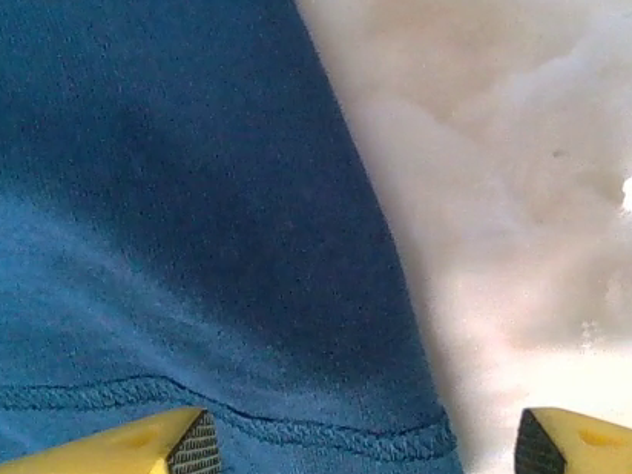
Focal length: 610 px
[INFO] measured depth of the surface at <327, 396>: 0.114 m
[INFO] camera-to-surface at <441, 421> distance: 0.115 m
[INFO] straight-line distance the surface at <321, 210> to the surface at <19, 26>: 0.056 m
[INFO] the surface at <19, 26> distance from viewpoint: 0.097 m
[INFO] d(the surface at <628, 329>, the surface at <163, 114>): 0.087 m
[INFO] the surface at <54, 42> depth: 0.097 m
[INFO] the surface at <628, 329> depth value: 0.102 m
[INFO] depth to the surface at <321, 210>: 0.102 m
